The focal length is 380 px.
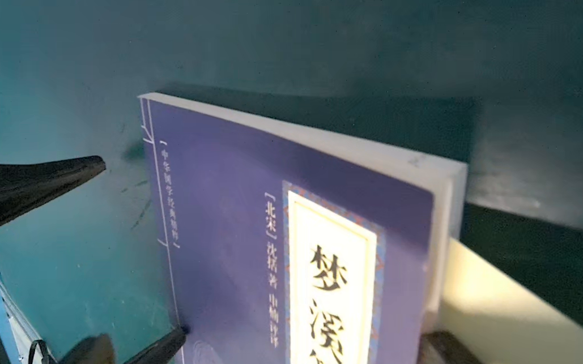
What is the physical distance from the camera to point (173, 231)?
0.170 metres

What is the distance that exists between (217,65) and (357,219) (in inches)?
2.85

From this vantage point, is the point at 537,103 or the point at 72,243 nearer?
the point at 537,103

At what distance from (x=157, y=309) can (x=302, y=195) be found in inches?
6.15

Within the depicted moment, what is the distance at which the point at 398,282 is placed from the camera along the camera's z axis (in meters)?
0.096

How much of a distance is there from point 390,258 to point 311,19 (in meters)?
0.062

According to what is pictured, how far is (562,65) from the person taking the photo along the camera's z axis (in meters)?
0.077

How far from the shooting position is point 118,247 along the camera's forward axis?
233mm

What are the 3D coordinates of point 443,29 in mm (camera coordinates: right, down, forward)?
(33, -32, 87)

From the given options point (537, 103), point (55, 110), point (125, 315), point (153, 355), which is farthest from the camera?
point (125, 315)

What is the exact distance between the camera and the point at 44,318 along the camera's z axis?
0.432 metres

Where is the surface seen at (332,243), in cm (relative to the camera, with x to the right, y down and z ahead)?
(1.0, 1.5, 10.6)

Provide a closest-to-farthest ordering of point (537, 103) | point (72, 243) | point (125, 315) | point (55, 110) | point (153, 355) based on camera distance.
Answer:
point (537, 103)
point (153, 355)
point (55, 110)
point (125, 315)
point (72, 243)

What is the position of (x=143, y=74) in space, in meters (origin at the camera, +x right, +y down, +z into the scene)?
(-0.067, -0.045, 0.162)

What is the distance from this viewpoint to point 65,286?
0.336 m

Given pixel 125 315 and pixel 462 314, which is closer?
pixel 462 314

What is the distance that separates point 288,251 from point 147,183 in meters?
0.101

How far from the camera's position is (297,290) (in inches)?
4.84

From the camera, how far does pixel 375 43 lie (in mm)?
96

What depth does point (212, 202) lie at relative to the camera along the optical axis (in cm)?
14.3

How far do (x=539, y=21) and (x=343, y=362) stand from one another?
9.4 centimetres

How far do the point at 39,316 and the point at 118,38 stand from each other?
0.421 metres

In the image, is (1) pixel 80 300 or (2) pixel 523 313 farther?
(1) pixel 80 300
